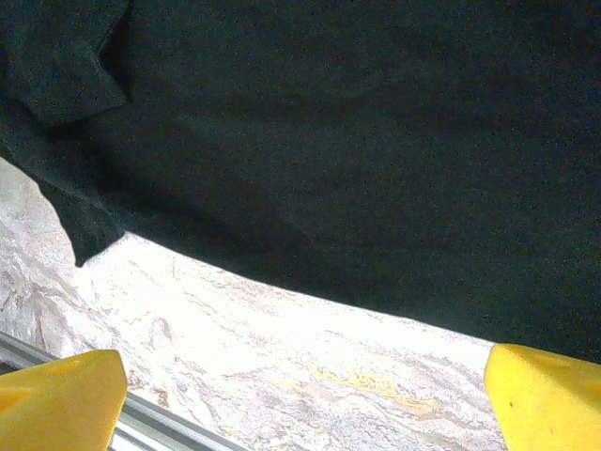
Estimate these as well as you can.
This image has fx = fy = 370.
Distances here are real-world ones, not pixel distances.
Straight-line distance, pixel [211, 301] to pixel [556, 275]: 8.5 inches.
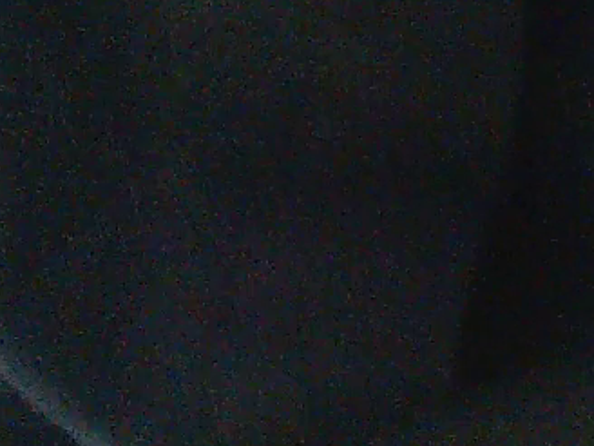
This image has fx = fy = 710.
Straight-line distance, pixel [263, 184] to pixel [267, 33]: 0.7 inches.
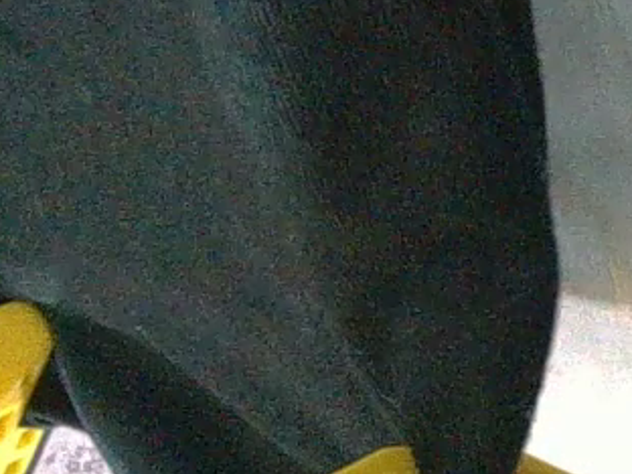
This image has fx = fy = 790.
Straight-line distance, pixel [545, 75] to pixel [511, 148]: 0.9 inches.
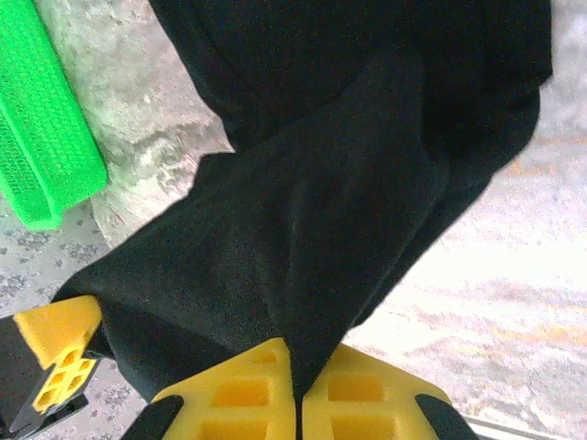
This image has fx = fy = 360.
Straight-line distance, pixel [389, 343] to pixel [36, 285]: 25.0 inches.
